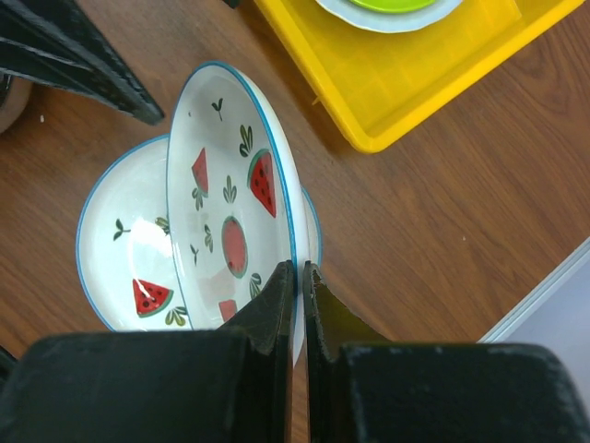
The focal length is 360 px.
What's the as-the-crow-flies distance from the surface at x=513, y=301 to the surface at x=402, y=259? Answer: 14.1 centimetres
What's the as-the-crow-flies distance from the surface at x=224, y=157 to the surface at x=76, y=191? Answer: 16.8 centimetres
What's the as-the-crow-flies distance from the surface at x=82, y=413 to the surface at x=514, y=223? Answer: 43.0 centimetres
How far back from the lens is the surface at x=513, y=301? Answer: 39.4 centimetres
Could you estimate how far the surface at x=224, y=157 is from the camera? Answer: 22.8 centimetres
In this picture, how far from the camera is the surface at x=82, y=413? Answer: 3.0 centimetres
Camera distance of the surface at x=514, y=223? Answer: 38.3 centimetres
